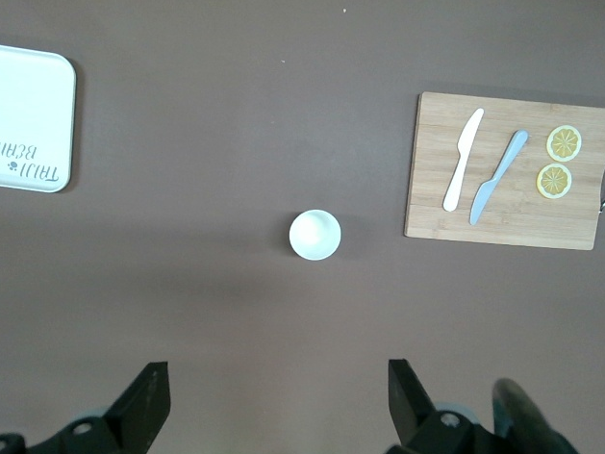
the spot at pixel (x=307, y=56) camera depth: 606mm
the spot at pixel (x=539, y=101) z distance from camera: 620mm
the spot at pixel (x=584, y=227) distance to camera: 639mm
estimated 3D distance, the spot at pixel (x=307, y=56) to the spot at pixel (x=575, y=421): 824mm
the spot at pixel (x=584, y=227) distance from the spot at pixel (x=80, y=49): 896mm
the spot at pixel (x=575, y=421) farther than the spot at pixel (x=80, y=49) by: 93mm
